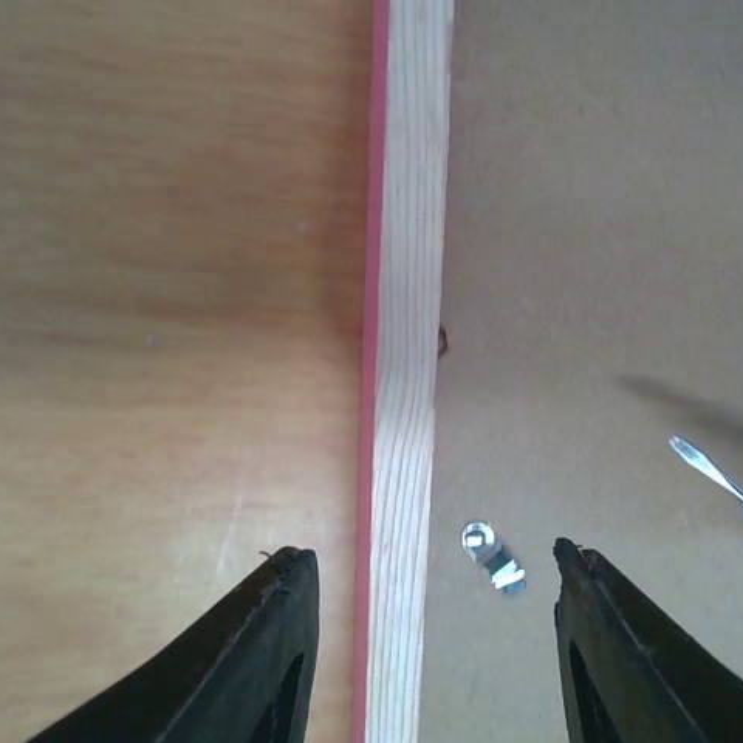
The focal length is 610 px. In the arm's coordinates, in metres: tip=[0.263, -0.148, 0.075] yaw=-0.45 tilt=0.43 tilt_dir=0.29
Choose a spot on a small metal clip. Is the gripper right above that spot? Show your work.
Small metal clip: pixel (479, 540)
Going straight down, the gripper lands at: (366, 469)
Gap right in the picture ≈ 0.030 m
Gap up in the picture ≈ -0.023 m
Picture right, in the arm's axes = (cos(yaw), sin(yaw)) = (cos(-0.45), sin(-0.45)) = (0.900, -0.435)
Picture up, in the arm's axes = (-sin(yaw), cos(yaw)) = (0.435, 0.900)
Move = gap right × picture right + gap up × picture up = 0.030 × (0.900, -0.435) + (-0.023) × (0.435, 0.900) = (0.017, -0.034) m
New position = tip + move = (0.263, -0.148) + (0.017, -0.034) = (0.280, -0.182) m
Length of the move = √(0.017² + (-0.034)²) = 0.038 m
Lined up (within 0.02 m)? 0.038 ≥ 0.02, so no
